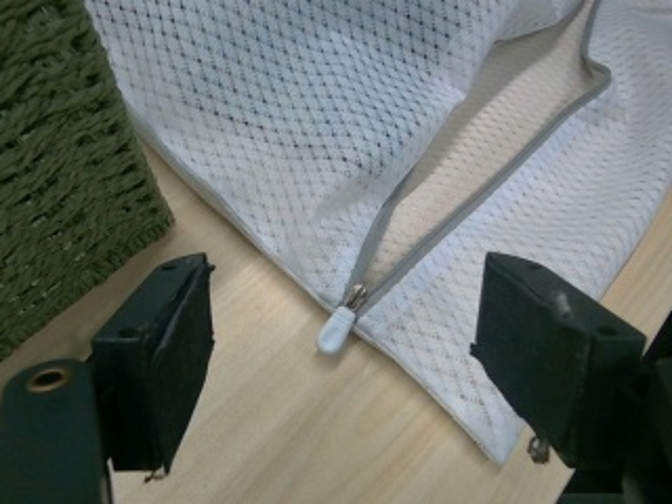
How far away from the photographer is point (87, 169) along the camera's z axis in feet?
0.482

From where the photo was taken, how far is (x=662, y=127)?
251 mm

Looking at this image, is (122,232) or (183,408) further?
(122,232)

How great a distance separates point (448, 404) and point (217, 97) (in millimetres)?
167

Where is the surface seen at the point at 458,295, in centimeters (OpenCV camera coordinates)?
(5.2, 1.8, 19.8)

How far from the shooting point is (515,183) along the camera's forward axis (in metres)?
0.231

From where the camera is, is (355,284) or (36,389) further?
(355,284)

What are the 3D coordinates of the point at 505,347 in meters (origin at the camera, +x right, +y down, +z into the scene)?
(0.033, 0.019, 0.090)

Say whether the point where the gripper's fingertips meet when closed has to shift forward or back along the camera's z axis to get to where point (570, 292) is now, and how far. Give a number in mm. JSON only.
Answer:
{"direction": "back", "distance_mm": 32}

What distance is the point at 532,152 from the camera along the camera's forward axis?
242mm

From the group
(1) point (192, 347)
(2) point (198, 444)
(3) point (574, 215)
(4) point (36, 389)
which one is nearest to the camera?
(4) point (36, 389)

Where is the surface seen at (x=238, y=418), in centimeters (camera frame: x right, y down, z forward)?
(-3.6, 6.2, 16.7)

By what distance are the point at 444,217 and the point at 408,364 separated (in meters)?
0.076

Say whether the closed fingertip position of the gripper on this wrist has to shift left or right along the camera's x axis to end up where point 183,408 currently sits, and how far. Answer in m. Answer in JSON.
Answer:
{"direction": "left", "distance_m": 0.030}

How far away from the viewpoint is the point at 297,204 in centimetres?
19.9

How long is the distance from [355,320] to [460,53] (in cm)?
14.9

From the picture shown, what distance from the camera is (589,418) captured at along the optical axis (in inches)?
2.79

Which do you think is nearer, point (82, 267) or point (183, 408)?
point (183, 408)

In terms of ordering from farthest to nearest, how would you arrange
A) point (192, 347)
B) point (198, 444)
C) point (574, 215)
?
point (574, 215), point (198, 444), point (192, 347)

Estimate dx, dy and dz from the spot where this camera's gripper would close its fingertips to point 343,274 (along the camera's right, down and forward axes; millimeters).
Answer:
(0, 2, 75)

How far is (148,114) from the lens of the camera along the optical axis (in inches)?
8.22

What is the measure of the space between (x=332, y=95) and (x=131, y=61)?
96 mm

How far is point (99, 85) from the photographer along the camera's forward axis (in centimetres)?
12.8

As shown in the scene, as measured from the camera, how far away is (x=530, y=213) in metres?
0.222

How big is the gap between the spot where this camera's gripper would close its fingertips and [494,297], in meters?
0.035
